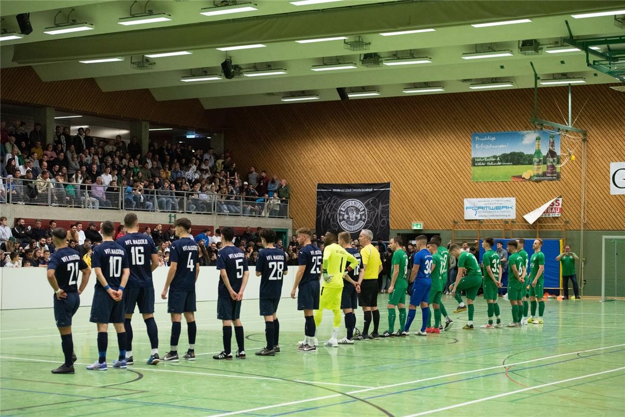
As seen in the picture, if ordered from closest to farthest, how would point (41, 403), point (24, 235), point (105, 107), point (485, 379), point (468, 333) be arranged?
point (41, 403), point (485, 379), point (468, 333), point (24, 235), point (105, 107)

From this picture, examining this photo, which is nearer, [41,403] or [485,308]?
[41,403]

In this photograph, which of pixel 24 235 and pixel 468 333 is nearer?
pixel 468 333

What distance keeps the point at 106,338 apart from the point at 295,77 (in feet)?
76.6

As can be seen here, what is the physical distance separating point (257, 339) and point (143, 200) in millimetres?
16136

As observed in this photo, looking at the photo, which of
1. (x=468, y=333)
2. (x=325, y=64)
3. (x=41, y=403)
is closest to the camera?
(x=41, y=403)

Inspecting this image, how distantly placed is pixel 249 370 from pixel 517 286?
30.0 feet

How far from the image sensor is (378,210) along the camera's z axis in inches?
1432

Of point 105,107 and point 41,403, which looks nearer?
point 41,403

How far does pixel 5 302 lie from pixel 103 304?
12865 millimetres

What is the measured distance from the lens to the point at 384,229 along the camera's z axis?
118ft

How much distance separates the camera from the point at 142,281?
11.0m

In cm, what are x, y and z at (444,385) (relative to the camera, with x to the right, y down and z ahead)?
(163, 218, 953)

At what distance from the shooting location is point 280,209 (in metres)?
37.5

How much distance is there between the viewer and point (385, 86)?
113 feet

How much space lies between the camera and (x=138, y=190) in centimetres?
2995

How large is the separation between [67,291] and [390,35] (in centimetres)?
1663

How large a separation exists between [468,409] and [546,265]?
26.1 m

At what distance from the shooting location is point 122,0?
70.9 ft

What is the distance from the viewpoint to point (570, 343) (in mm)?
14602

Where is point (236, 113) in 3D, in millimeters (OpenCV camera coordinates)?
(-3963, -4954, 40344)

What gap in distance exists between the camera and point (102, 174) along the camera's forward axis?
98.9 feet

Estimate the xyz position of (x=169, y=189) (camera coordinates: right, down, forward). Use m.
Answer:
(-5.92, -0.79, 31.97)
